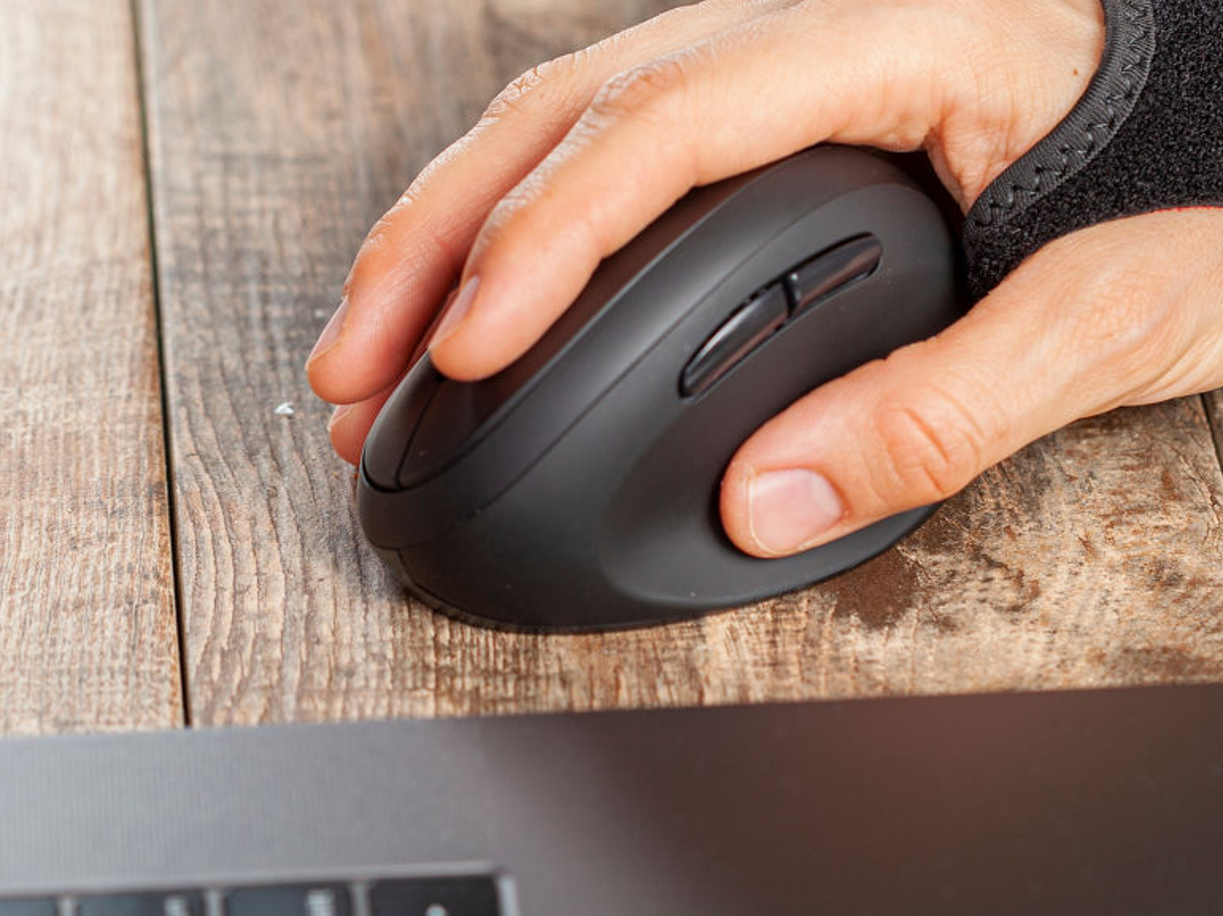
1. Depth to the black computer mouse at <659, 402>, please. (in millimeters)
about 371 mm
